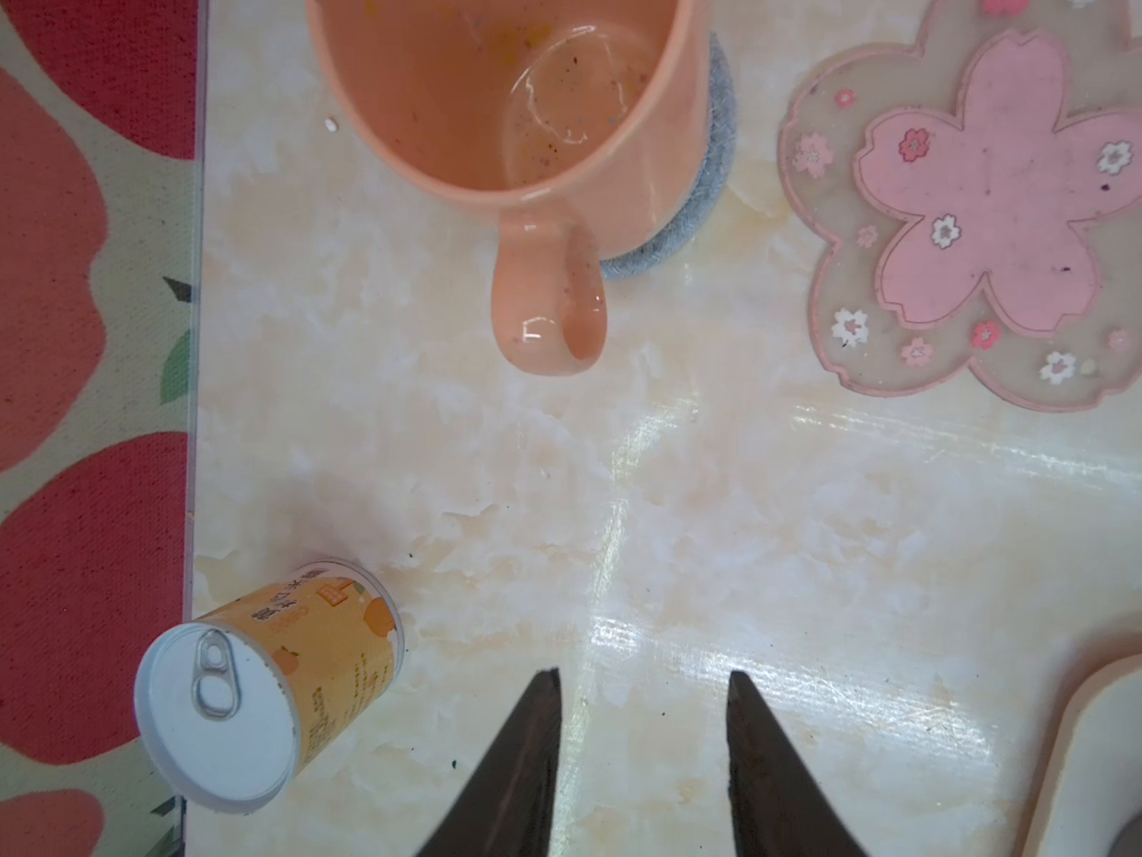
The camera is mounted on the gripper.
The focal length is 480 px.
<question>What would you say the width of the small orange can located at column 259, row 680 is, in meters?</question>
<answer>0.067 m</answer>
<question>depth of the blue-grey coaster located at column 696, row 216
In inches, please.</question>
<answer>7.5 in</answer>
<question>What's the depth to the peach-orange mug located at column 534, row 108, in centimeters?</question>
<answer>18.6 cm</answer>
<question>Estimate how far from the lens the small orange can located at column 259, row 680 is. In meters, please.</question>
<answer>0.181 m</answer>
